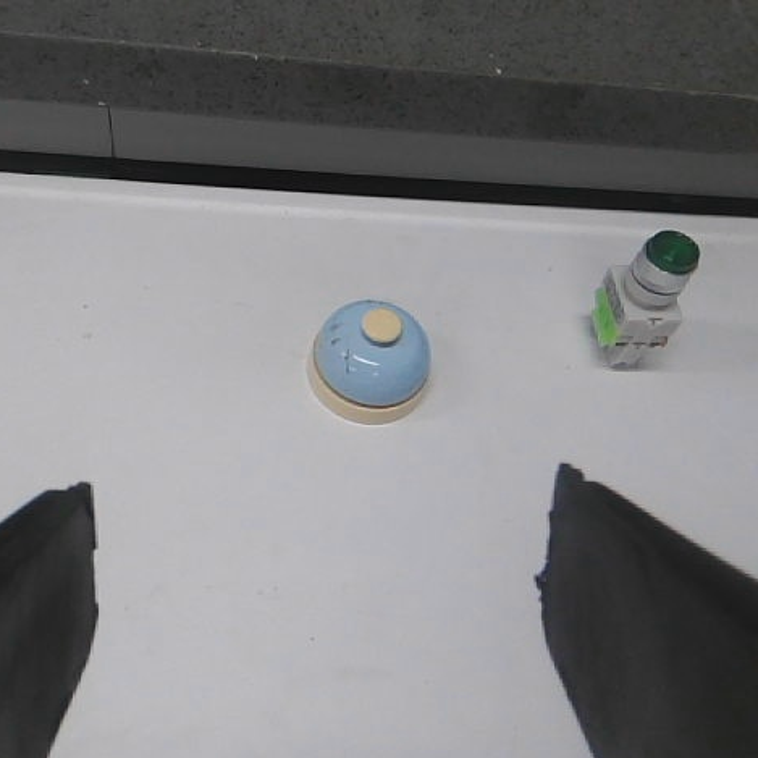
The width of the bell is six centimetres.
The range from the camera to the bell is thirty-eight centimetres.
